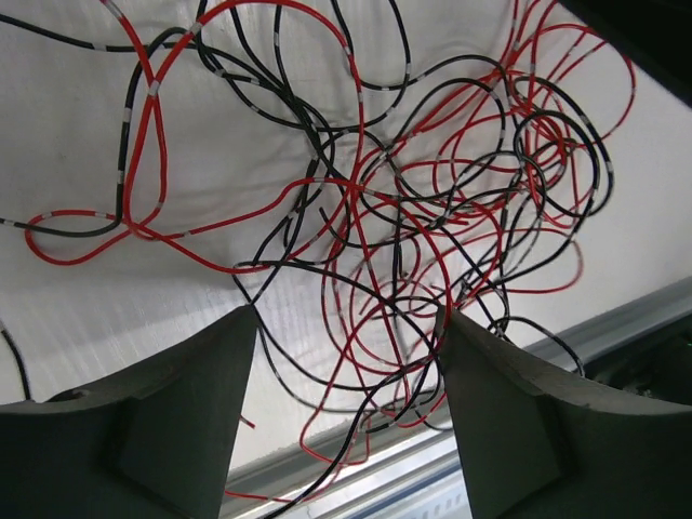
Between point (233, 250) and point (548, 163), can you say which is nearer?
point (233, 250)

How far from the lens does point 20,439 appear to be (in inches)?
1.86

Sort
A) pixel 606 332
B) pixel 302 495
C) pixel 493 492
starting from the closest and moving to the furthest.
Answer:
pixel 493 492
pixel 302 495
pixel 606 332

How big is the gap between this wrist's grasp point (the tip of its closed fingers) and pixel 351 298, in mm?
34

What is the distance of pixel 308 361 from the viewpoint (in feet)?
0.626

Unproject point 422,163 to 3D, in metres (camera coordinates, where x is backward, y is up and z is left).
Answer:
(-0.163, 0.039, -0.028)

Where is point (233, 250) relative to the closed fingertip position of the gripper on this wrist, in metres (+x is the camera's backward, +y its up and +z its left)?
(0.002, 0.023, 0.038)

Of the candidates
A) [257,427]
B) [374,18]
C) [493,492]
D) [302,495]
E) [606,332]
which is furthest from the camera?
[606,332]

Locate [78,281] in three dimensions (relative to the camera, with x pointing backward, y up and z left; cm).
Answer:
(-13.0, -0.5, 8.3)

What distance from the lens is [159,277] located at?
0.461 feet

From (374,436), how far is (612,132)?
0.673 ft

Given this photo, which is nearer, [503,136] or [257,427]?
[503,136]

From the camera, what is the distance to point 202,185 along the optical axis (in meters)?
0.131

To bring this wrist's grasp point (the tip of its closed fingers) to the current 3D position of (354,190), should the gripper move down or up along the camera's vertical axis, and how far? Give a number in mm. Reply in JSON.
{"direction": "up", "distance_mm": 45}

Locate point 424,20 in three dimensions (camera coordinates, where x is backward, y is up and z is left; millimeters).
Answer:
(-135, 79, -24)

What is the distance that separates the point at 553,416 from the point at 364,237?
0.113m

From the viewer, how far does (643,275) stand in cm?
29.1

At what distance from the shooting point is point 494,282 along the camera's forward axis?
8.72 inches

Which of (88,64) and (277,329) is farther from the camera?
(277,329)

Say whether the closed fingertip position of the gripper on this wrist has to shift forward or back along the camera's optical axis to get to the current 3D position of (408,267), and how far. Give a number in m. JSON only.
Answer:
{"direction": "forward", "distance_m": 0.039}

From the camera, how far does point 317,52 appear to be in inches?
4.97

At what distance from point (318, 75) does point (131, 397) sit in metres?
0.103

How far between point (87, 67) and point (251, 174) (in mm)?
51

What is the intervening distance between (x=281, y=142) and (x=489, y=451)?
105 mm

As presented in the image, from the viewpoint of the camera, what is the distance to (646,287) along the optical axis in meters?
0.301

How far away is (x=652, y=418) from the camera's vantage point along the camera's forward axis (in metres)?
0.043

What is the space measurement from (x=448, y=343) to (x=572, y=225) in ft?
0.445
